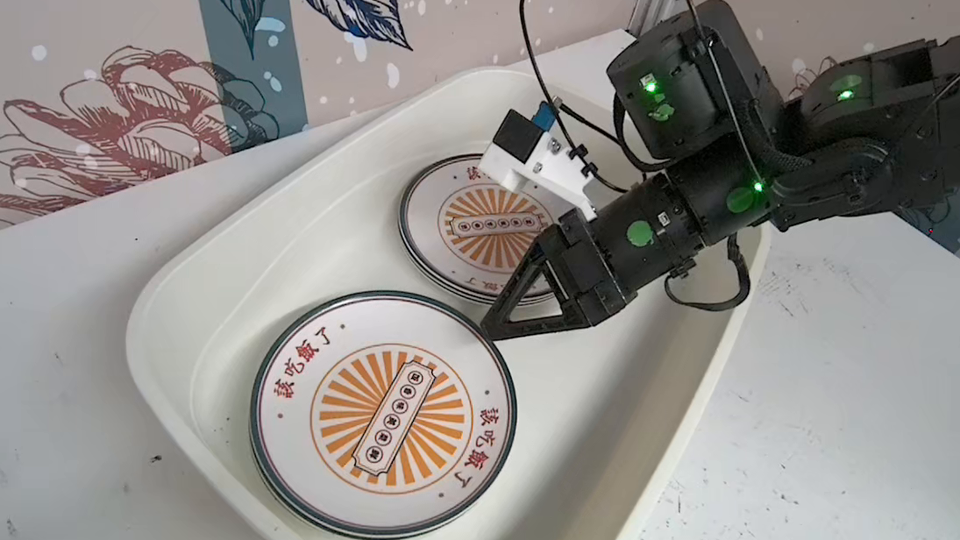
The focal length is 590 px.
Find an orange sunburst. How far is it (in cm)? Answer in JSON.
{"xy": [356, 384], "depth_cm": 43.1}
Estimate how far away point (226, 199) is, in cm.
55.7
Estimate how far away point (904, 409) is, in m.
0.520
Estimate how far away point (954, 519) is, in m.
0.460
